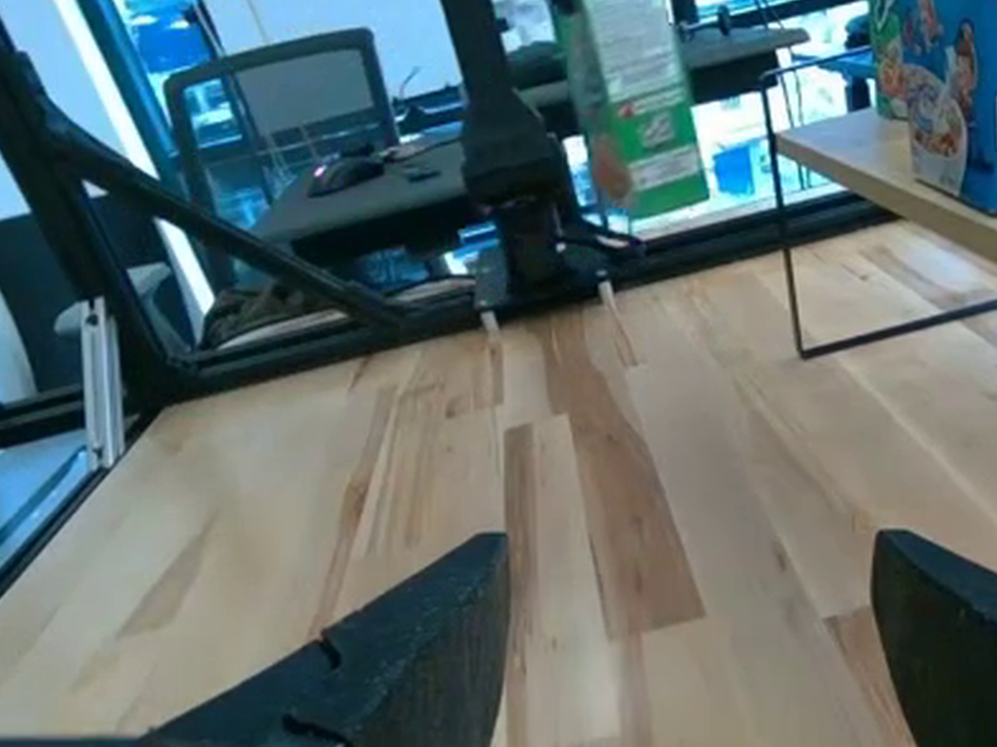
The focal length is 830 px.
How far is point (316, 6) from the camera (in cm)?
305.8
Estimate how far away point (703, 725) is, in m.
0.30
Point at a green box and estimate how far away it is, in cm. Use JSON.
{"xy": [616, 36], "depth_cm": 39.1}
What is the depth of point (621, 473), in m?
0.47
